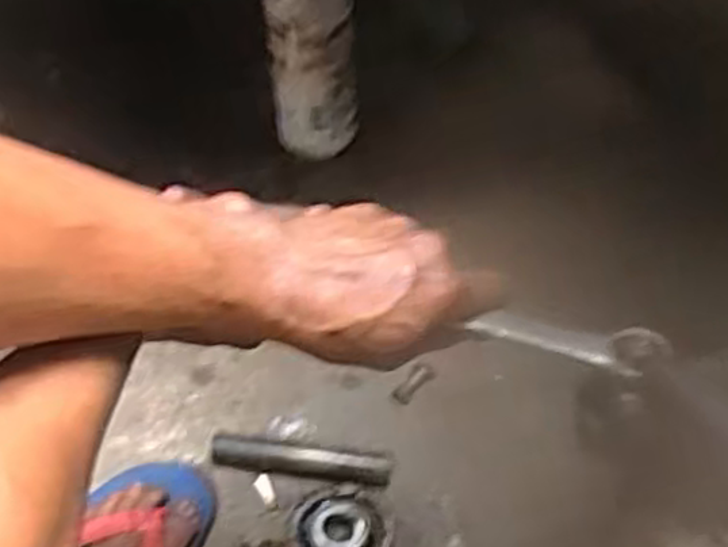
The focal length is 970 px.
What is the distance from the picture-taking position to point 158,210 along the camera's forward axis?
40.0 cm

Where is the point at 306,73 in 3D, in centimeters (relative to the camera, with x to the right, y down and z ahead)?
(-5.6, -19.4, 99.0)

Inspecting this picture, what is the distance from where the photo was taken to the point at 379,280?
0.469 metres

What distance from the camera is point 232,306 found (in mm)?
424

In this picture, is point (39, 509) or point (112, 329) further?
point (112, 329)

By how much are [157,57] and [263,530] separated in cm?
118.2

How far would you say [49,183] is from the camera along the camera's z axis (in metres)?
0.363

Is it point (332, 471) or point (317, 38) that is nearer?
point (332, 471)

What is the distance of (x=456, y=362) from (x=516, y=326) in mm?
396

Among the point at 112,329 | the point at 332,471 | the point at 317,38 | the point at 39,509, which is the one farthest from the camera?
the point at 317,38

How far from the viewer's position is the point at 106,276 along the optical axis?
1.234 feet

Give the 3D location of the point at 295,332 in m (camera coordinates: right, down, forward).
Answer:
(-0.032, 0.028, 0.456)

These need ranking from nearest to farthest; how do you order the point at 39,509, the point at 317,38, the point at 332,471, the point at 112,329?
1. the point at 39,509
2. the point at 112,329
3. the point at 332,471
4. the point at 317,38

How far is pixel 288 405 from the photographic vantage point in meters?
0.879

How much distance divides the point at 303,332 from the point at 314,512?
0.385 metres

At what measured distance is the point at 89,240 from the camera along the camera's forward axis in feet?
1.209

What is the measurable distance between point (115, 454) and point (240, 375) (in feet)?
0.430

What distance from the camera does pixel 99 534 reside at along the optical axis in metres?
0.755

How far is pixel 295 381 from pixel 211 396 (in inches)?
3.09

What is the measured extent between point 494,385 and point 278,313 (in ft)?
1.565

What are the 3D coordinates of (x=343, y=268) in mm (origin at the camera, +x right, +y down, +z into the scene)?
(-10, -1, 464)

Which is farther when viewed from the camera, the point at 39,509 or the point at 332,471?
the point at 332,471

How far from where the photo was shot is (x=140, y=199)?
0.394m
